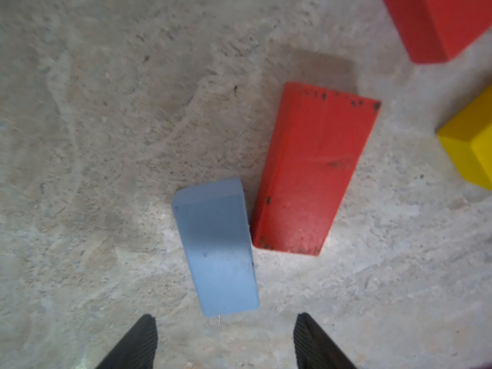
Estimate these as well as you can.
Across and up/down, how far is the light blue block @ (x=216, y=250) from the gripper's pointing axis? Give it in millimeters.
It's 4mm to the left and 26mm up.
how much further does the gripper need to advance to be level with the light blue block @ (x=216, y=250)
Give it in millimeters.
11mm more.
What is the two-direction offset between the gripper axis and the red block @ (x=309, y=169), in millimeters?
It's 29mm to the right and 58mm up.
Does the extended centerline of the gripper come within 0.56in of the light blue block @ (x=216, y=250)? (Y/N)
N
